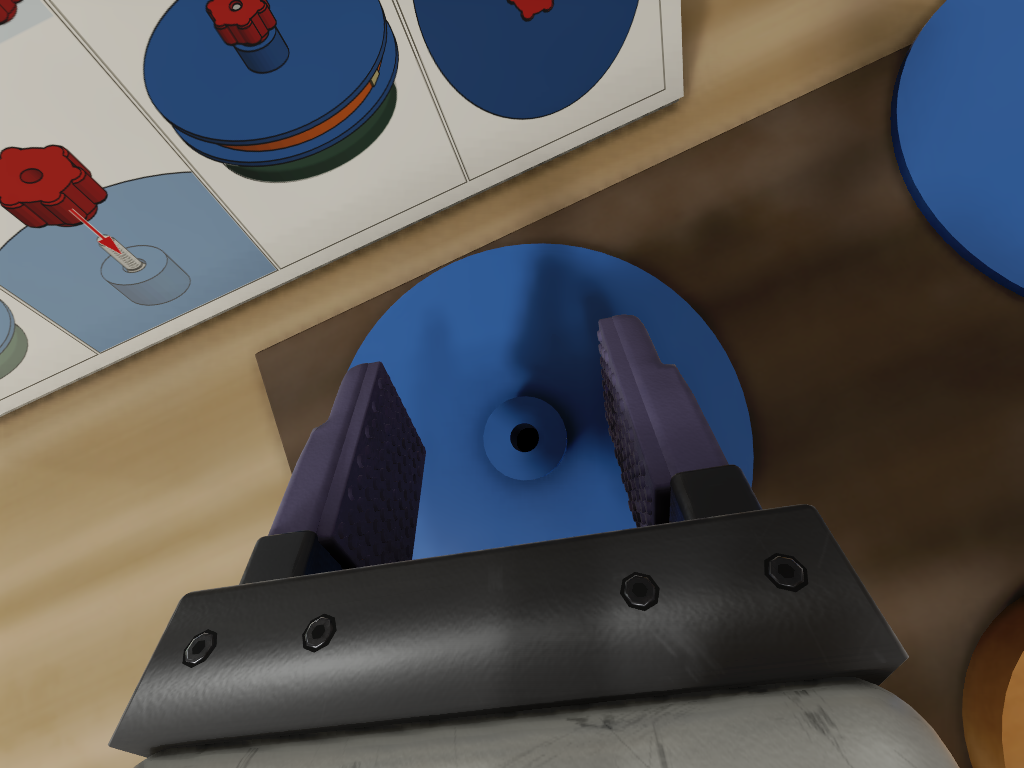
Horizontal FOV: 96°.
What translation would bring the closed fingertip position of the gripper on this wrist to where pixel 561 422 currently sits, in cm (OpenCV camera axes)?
(2.2, 1.2, 4.4)

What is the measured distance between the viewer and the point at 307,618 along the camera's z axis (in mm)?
64

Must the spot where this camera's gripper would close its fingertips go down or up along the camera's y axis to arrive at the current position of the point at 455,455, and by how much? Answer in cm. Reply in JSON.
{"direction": "down", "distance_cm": 2.8}

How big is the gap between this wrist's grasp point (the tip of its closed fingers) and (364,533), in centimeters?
5.4

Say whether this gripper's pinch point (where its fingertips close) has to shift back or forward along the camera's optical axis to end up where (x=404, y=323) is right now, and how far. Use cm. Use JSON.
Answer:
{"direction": "forward", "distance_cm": 7.7}

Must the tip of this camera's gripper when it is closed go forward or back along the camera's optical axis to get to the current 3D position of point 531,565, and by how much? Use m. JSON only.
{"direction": "back", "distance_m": 0.068}

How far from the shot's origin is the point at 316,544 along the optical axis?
3.25 inches

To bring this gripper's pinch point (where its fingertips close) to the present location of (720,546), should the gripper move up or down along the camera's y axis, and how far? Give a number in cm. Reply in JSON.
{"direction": "down", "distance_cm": 1.9}

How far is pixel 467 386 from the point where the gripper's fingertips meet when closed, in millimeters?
70

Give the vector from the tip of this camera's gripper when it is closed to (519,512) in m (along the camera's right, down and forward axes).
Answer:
(0.006, 0.050, 0.056)

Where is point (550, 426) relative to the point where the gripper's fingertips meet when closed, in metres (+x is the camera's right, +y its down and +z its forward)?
(0.017, 0.014, 0.044)

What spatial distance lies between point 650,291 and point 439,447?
0.367 feet

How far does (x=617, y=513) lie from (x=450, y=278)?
124 millimetres

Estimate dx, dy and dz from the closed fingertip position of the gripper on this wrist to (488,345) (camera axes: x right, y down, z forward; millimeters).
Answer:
(-8, -19, 70)

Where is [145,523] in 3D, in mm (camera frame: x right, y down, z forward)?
(-176, 67, 221)

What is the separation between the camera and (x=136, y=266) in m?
0.20

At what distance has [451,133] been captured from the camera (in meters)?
0.20

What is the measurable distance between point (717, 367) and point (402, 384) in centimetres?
13.3

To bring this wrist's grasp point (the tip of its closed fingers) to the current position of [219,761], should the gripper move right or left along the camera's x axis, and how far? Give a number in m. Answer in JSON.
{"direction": "left", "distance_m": 0.032}

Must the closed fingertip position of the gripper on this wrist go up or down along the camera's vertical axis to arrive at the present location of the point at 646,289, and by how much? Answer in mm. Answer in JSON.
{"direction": "up", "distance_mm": 43}
